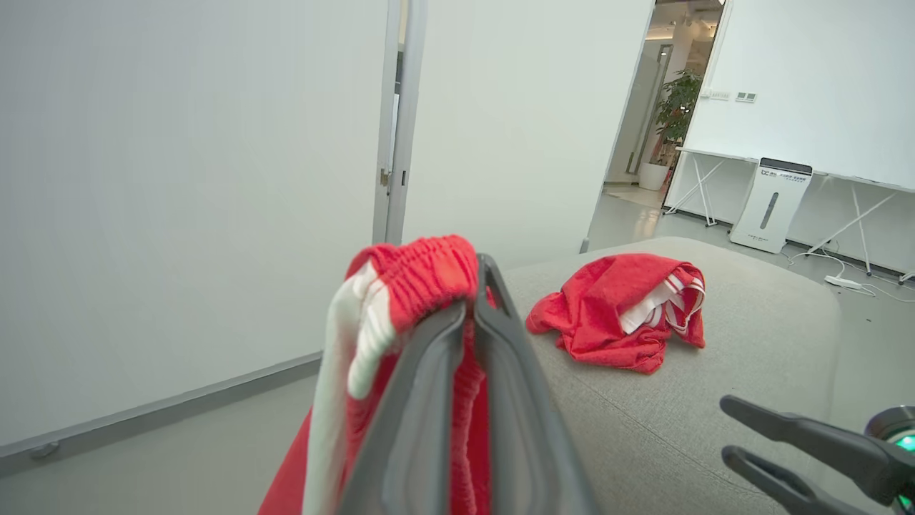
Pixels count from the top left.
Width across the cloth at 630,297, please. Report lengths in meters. roughly 0.157 meters
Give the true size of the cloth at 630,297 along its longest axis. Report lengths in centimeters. roughly 23.4 centimeters
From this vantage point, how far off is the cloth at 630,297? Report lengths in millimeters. roughly 470 millimeters
